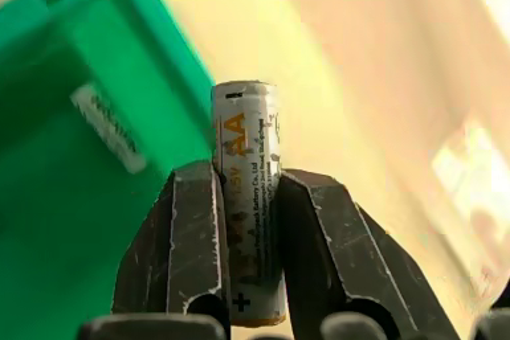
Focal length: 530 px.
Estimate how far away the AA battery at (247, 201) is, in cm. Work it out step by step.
True size: about 4.8 cm
Edges: (243, 80), (252, 325)
Size in pixels = sqrt((252 - 243)^2 + (325 - 80)^2) = 245 px
Distance from the camera = focal length * true size / size in pixels = 530 * 4.8 / 245 = 10.4 cm
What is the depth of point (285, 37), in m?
0.287
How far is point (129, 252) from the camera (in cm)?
7.5
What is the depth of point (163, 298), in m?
0.066
